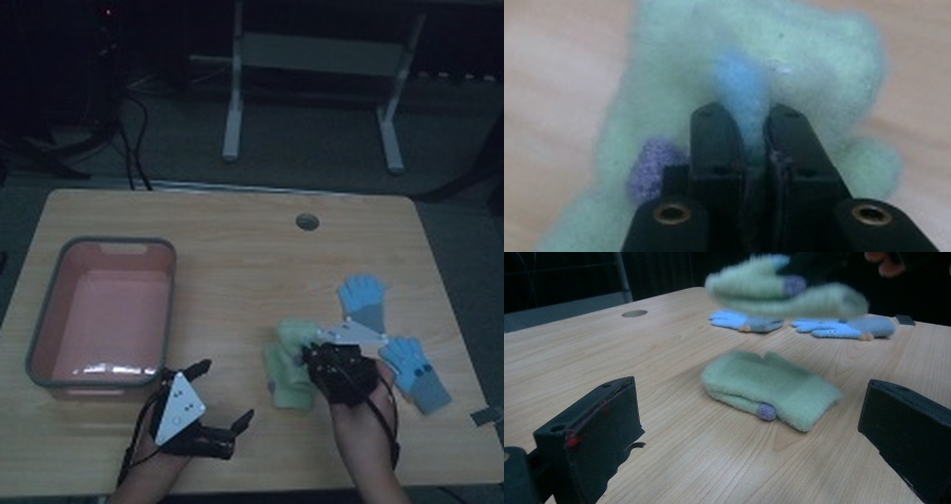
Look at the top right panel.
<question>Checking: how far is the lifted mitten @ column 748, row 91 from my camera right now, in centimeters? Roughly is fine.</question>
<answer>roughly 9 cm</answer>
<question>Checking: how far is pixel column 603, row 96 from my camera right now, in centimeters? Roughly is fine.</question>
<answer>roughly 22 cm</answer>
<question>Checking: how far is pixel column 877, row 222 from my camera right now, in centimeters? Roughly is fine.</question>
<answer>roughly 7 cm</answer>
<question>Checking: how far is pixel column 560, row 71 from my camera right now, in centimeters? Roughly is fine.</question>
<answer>roughly 23 cm</answer>
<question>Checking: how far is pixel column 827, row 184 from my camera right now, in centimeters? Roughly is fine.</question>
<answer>roughly 8 cm</answer>
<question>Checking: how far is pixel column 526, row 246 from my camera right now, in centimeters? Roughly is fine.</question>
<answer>roughly 19 cm</answer>
